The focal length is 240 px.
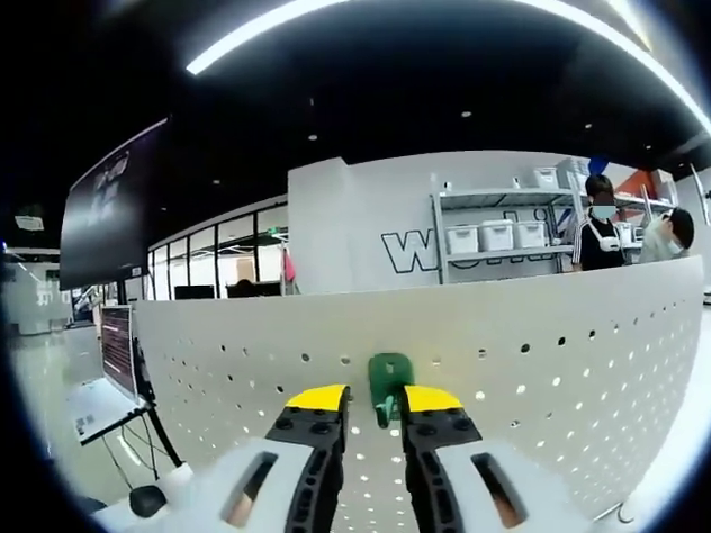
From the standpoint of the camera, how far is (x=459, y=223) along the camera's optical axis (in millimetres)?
2394

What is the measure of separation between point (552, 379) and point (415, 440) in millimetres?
102

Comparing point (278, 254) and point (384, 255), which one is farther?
point (278, 254)

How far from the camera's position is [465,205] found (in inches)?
86.41

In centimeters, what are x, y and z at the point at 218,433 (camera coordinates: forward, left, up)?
(16.9, 14.4, -16.8)

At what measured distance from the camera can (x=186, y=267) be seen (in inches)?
159.86

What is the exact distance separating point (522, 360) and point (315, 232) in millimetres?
2659

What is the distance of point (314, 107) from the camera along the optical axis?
1.961 meters

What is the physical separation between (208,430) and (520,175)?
318.4 centimetres

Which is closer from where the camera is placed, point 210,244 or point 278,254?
point 278,254

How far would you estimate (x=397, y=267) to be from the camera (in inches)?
101.41

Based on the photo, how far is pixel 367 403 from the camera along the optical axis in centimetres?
12.5

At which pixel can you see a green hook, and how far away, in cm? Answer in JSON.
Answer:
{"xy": [389, 386], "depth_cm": 11.8}

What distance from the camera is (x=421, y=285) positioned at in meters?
2.497

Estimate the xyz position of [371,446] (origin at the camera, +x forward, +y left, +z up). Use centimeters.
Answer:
(12.3, -0.9, -11.9)

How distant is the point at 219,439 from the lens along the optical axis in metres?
0.169

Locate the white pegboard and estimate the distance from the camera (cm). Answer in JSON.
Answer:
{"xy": [537, 369], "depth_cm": 9.7}

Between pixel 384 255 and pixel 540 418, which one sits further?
pixel 384 255

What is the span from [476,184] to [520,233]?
917 millimetres
